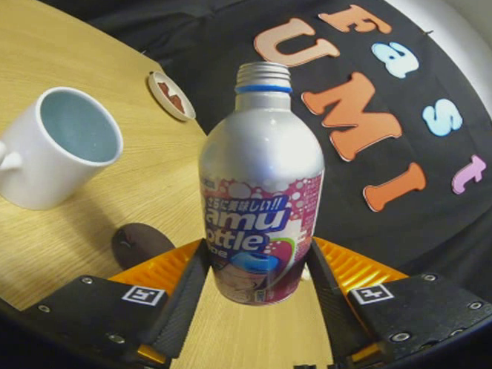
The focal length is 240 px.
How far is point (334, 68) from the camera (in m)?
0.841
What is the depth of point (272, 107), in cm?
11.1
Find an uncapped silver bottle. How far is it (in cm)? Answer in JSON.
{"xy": [261, 192], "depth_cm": 10.3}
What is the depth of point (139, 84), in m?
0.532
